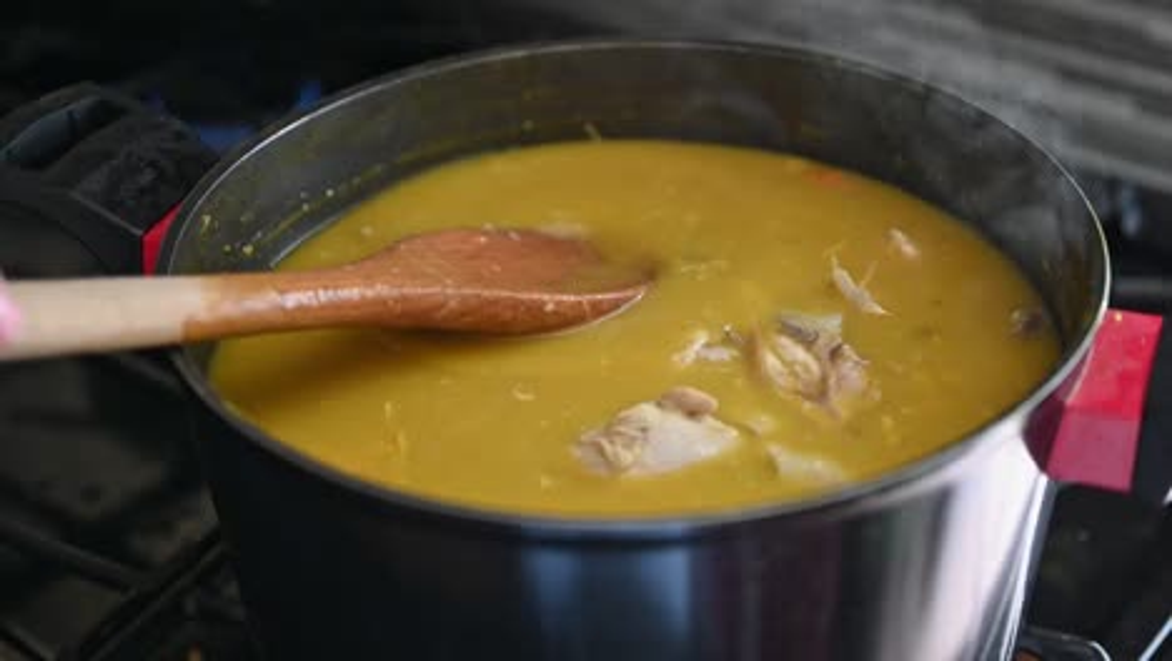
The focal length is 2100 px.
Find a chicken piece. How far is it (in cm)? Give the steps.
Location: (657, 436)
Edges: (577, 454), (735, 429)
Size in the image = √((735 - 577)² + (454 - 429)²) = 160 px
Real size ≈ 4.8 cm
Depth = focal length × real size / size in the image = 2100 × 4.8 / 160 = 63.0 cm
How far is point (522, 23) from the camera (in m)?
0.90
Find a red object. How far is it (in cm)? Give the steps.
Location: (1105, 404)
Edges: (1080, 481), (1135, 314)
Size in the image = √((1135 - 1080)² + (481 - 314)²) = 176 px
Real size ≈ 4.8 cm
Depth = focal length × real size / size in the image = 2100 × 4.8 / 176 = 57.3 cm
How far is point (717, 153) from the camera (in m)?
0.82
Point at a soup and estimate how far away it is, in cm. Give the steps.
Location: (677, 374)
Edges: (211, 374), (1038, 306)
Size in the image = √((1038 - 211)² + (374 - 306)²) = 830 px
Real size ≈ 27.0 cm
Depth = focal length × real size / size in the image = 2100 × 27.0 / 830 = 68.3 cm
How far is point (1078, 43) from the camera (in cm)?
76.8
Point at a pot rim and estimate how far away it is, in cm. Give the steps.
Location: (677, 519)
Edges: (159, 264), (1075, 361)
Size in the image = √((1075 - 159)² + (361 - 264)²) = 921 px
Real size ≈ 22.5 cm
Depth = focal length × real size / size in the image = 2100 × 22.5 / 921 = 51.3 cm
